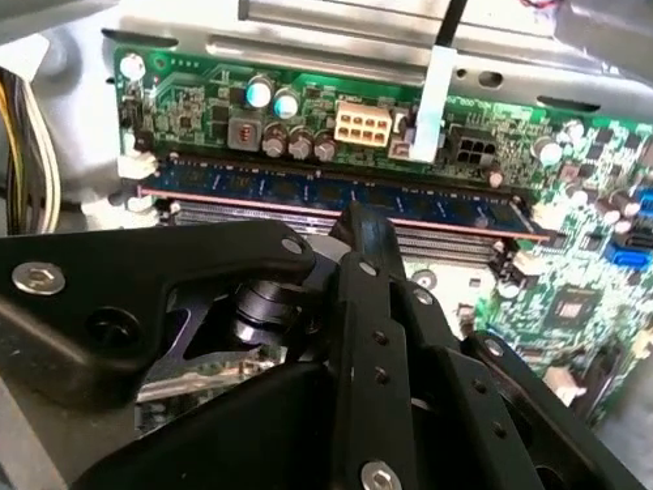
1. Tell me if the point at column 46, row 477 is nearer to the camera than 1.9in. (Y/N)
N
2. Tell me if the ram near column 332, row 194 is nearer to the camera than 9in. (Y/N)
Y
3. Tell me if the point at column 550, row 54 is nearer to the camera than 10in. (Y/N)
Y
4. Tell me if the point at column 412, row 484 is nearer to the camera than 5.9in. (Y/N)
Y
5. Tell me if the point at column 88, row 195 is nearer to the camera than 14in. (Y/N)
Y
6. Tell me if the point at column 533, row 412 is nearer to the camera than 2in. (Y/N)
N
